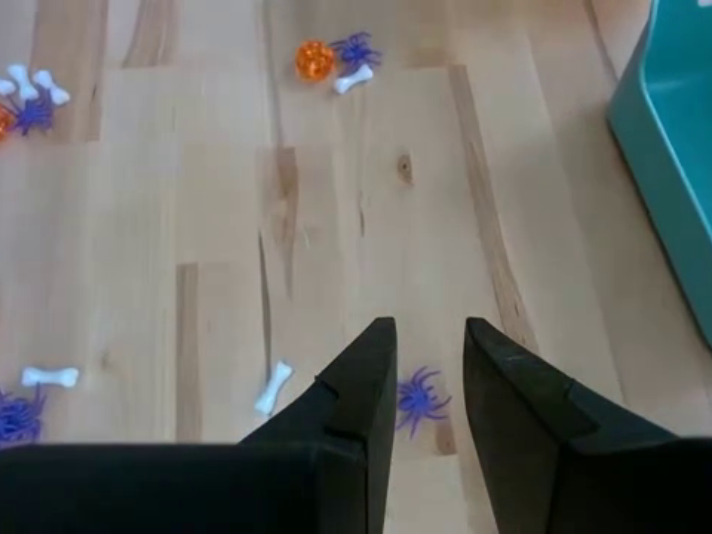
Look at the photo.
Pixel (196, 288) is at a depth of 254 mm.
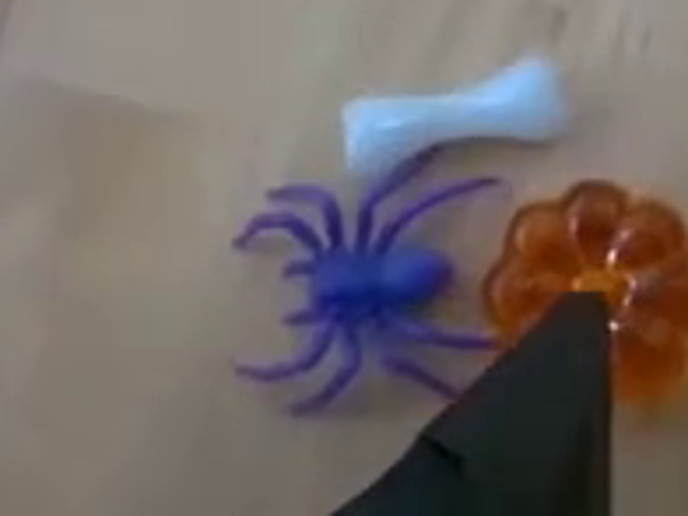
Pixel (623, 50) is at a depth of 125 mm.
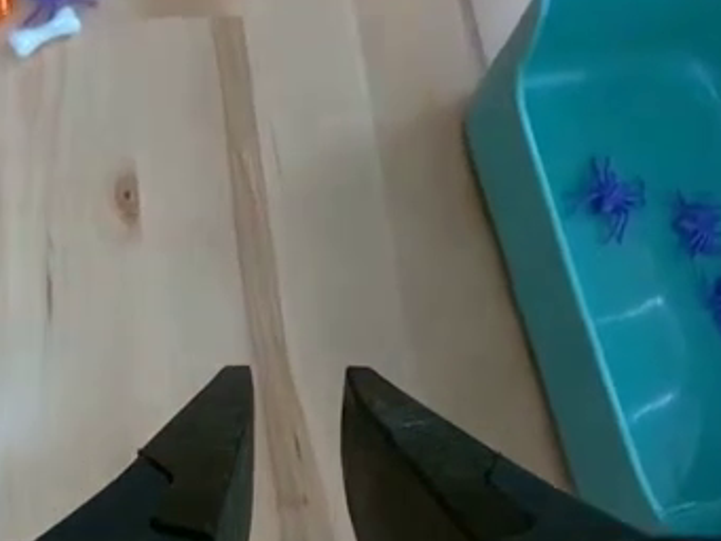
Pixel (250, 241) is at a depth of 232 mm.
